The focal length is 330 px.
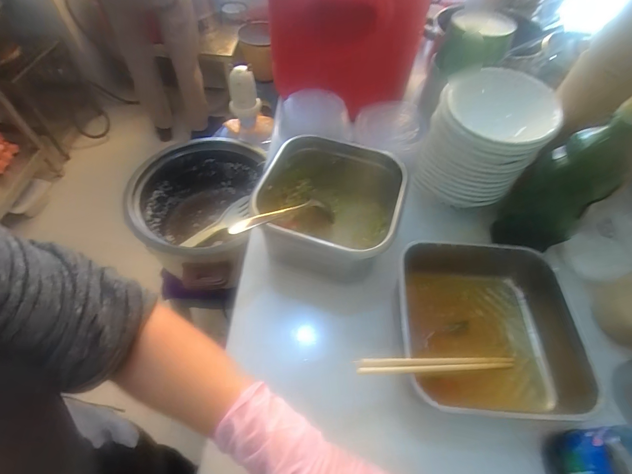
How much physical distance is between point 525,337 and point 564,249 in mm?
161

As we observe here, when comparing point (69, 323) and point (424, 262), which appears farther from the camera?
point (424, 262)

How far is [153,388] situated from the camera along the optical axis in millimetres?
289

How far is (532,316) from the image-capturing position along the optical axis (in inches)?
17.75

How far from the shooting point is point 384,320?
0.424 meters

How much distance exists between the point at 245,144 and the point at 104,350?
683 mm

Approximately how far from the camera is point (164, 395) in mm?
289

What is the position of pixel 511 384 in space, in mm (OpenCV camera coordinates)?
(231, 174, 390)

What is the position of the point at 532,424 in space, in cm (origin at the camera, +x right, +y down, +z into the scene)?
(23.3, 20.2, 35.5)

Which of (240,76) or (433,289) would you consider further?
(240,76)

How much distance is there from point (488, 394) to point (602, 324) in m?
0.185

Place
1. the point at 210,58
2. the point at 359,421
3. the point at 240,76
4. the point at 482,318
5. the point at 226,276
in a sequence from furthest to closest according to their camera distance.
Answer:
the point at 210,58
the point at 240,76
the point at 226,276
the point at 482,318
the point at 359,421

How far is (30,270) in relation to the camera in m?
0.212

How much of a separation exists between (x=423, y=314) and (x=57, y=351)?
14.94 inches

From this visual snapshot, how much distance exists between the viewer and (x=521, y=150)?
0.421 meters

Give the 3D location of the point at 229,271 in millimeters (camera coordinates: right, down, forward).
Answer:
(-179, 72, 685)

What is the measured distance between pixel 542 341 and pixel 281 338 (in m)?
0.352

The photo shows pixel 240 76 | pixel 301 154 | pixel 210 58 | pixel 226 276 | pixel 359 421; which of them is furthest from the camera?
pixel 210 58

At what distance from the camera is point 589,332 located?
1.386 feet

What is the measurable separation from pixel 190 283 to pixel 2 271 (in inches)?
20.18

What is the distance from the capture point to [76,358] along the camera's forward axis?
0.762 feet

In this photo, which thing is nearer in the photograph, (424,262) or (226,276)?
(424,262)

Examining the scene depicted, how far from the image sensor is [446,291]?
455 millimetres
